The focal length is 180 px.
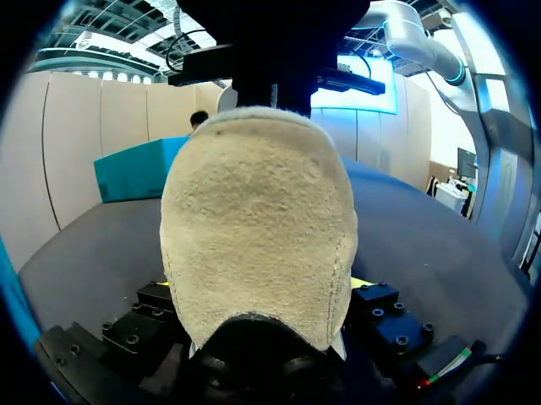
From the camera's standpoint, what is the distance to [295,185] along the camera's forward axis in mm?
51

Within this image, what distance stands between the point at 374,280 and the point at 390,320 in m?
0.101

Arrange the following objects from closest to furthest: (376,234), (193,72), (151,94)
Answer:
(193,72) → (376,234) → (151,94)

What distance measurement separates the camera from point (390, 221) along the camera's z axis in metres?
0.225

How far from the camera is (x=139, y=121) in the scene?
1.717 m

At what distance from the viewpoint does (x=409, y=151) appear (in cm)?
180.4

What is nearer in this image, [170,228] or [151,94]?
[170,228]

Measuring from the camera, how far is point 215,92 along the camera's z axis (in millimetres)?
2178

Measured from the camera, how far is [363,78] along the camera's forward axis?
7.4 cm

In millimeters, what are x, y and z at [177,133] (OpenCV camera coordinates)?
(-1338, -1076, 2227)

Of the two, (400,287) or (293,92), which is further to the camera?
(400,287)

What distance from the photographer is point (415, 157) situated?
1.845 metres

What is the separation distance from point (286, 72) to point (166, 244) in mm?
96

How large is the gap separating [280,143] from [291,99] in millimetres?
54

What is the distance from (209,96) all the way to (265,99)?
2818 mm

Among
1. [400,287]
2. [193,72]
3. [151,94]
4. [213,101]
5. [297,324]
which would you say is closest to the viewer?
[297,324]

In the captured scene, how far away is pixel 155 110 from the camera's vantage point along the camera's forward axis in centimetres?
185.6

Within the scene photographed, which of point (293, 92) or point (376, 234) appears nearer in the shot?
point (293, 92)

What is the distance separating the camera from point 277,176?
5.1 centimetres

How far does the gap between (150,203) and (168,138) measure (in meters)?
0.161

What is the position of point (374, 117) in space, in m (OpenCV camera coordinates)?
(1.271, -1.073, 1.678)

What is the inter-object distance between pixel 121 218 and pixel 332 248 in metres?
0.403

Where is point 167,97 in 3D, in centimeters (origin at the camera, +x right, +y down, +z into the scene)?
(-145.8, -157.9, 191.4)
